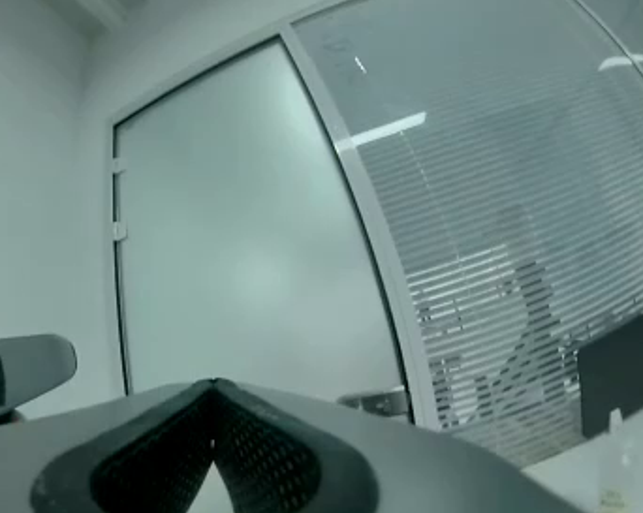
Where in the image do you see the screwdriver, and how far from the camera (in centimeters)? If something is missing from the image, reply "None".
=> None
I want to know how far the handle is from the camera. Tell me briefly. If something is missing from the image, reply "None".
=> It's about 72.3 centimetres away.
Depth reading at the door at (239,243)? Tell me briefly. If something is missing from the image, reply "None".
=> It's about 85.0 centimetres away.
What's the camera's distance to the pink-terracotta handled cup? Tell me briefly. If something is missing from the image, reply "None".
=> None
